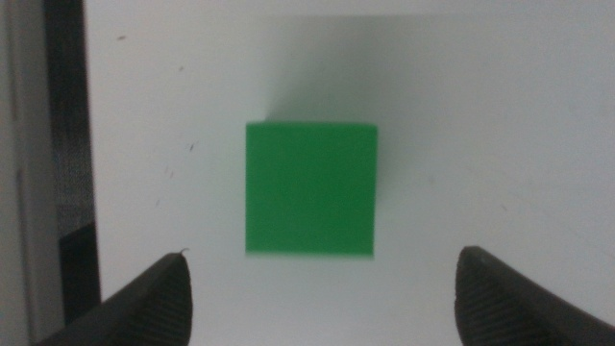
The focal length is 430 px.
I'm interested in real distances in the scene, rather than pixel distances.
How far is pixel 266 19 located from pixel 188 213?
10.0cm

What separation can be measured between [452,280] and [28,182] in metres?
0.222

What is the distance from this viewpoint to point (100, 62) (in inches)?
8.09

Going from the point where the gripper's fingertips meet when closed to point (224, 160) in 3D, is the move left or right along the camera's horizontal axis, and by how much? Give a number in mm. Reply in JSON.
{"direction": "left", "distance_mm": 46}

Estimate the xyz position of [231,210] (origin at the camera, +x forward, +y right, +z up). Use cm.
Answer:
(21.3, -4.0, -1.7)

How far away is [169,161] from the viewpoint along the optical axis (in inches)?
8.30

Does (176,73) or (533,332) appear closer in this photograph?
(533,332)

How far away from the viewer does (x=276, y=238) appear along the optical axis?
161mm

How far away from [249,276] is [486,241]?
0.118m

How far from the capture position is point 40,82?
0.750ft

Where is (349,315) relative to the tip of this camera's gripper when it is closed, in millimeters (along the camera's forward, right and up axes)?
(102, 15, -43)

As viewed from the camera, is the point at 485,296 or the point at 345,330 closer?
the point at 485,296

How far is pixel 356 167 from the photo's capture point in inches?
6.24

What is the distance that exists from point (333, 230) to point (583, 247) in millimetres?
137

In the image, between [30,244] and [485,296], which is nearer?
[485,296]

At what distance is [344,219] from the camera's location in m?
0.160

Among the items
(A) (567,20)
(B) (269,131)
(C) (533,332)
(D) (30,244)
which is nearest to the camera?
(C) (533,332)

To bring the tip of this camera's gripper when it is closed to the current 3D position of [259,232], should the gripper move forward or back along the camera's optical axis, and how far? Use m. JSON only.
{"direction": "forward", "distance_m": 0.043}

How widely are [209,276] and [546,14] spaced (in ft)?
0.666

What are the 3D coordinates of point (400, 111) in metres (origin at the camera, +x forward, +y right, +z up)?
(0.206, 0.042, 0.030)

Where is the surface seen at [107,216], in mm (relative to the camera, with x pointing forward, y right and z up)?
(215, -101, -20)

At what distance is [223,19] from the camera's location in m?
0.202

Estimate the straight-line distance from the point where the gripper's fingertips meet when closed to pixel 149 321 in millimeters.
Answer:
46

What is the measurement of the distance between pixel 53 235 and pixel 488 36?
249 mm

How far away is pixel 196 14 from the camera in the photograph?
20.2cm

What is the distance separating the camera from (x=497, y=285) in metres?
0.095

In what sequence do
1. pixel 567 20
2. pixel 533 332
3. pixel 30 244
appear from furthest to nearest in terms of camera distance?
pixel 30 244, pixel 567 20, pixel 533 332
